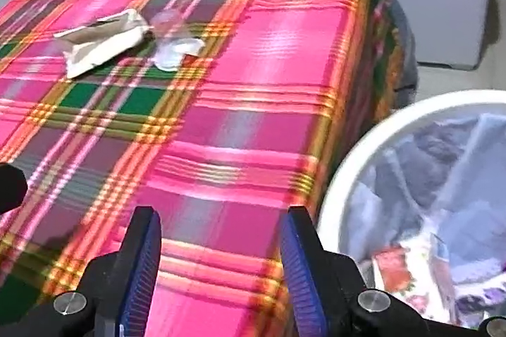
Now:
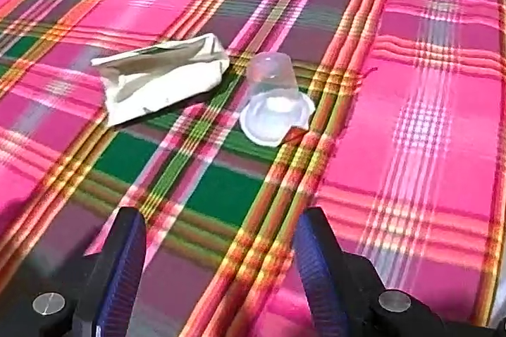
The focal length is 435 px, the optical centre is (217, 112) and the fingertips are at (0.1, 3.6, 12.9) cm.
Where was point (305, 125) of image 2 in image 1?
[196, 54]
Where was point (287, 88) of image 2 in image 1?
[186, 38]
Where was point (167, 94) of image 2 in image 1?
[108, 53]
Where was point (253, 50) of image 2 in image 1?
[167, 22]
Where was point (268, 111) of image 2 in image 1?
[173, 52]
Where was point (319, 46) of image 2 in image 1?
[213, 11]
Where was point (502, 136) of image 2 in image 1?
[340, 40]
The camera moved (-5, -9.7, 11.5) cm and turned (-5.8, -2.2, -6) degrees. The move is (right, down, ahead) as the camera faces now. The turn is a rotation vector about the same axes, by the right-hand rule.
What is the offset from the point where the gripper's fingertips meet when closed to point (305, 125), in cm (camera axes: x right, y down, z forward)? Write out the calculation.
Same point in image 1: (196, 54)
Lens distortion: small
Without the rotation = (196, 54) rotated by (5.8, 2.2, 6) degrees = (221, 8)
Parallax in y = 8 − 125 = -117 px
Pixels from centre = 8 − 112 = -104 px
Depth = (focal length × move down − pixels from centre × move ahead) ÷ parallax = (435 × (-9.7) − (-104) × 11.5) ÷ (-117) = (-4219.5 − (-1196)) ÷ (-117) = -3023.5 ÷ (-117) = 25.8 cm
Right of the camera = (x − centre x) × depth ÷ focal length = (305 − 217) × 25.8 ÷ 435 = 5.2 cm
Down from the camera = (y − centre y) × depth ÷ focal length = (125 − 112) × 25.8 ÷ 435 = 0.8 cm
Offset = (right, down, depth) − fingertips = (5.2, 0.8, 25.8) − (0.1, 3.6, 12.9) = (5.1, -2.8, 12.9) cm
Between the fingers? no
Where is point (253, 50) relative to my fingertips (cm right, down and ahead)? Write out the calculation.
Same point in image 1: (167, 22)
Lens distortion: small
Without the rotation = (167, 22) rotated by (5.8, 2.2, 6) degrees = (195, -29)
Parallax in y = -29 − 50 = -79 px
Pixels from centre = -29 − 112 = -141 px
Depth = (focal length × move down − pixels from centre × move ahead) ÷ parallax = (435 × (-9.7) − (-141) × 11.5) ÷ (-79) = (-4219.5 − (-1621.5)) ÷ (-79) = -2598 ÷ (-79) = 32.9 cm
Right of the camera = (x − centre x) × depth ÷ focal length = (253 − 217) × 32.9 ÷ 435 = 2.7 cm
Down from the camera = (y − centre y) × depth ÷ focal length = (50 − 112) × 32.9 ÷ 435 = -4.7 cm
Offset = (right, down, depth) − fingertips = (2.7, -4.7, 32.9) − (0.1, 3.6, 12.9) = (2.6, -8.3, 20.0) cm
Between the fingers? no
